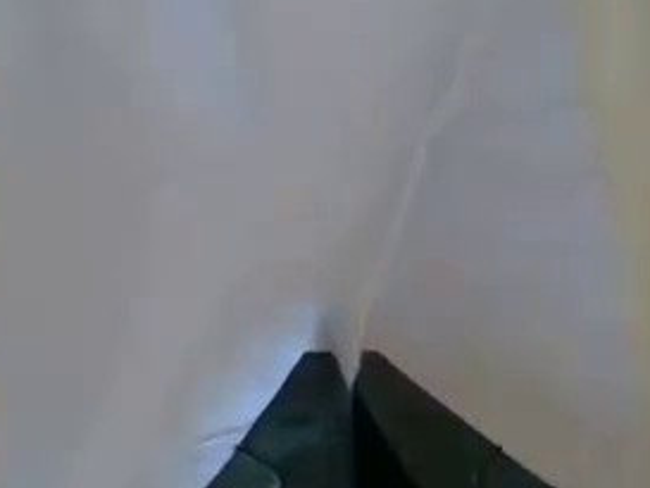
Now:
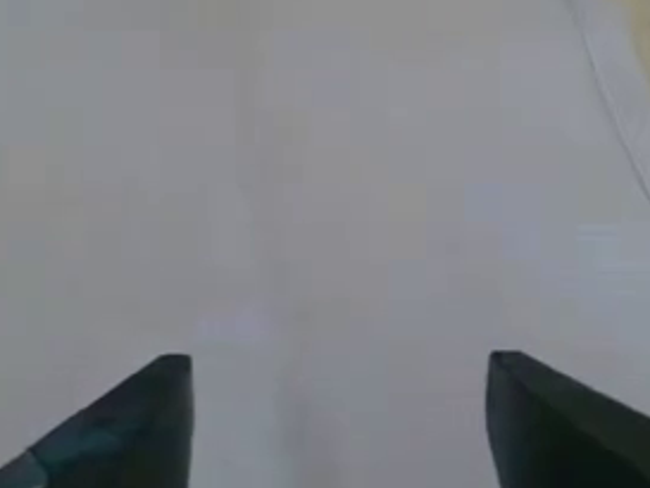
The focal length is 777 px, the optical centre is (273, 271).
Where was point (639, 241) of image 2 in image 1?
[589, 139]
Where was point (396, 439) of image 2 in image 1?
[409, 244]
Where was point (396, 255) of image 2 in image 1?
[426, 134]
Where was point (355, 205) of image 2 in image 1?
[405, 100]
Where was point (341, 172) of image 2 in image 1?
[399, 77]
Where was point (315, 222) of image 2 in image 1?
[378, 108]
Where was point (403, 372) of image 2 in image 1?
[419, 206]
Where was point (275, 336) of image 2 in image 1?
[345, 177]
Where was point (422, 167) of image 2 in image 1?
[453, 77]
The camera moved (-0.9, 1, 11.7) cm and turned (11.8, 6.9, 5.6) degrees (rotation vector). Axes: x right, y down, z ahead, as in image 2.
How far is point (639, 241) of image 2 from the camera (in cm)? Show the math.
In image 1: (589, 139)
Lens distortion: small
With the camera's turn undone = (589, 139) rotated by (-11.8, -6.9, -5.6) degrees = (474, 278)
Parallax in x = 474 - 639 = -165 px
Pixels from centre = 474 - 273 = 201 px
Depth = (focal length * move right - pixels from centre * move ahead) / parallax = (777 * (-0.9) - 201 * 11.7) / (-165) = (-699.3 - 2351.7) / (-165) = -3051 / (-165) = 18.5 cm
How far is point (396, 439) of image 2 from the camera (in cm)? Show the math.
In image 1: (409, 244)
Lens distortion: small
With the camera's turn undone = (409, 244) rotated by (-11.8, -6.9, -5.6) degrees = (320, 396)
Parallax in x = 320 - 396 = -76 px
Pixels from centre = 320 - 273 = 47 px
Depth = (focal length * move right - pixels from centre * move ahead) / parallax = (777 * (-0.9) - 47 * 11.7) / (-76) = (-699.3 - 549.9) / (-76) = -1249.2 / (-76) = 16.4 cm
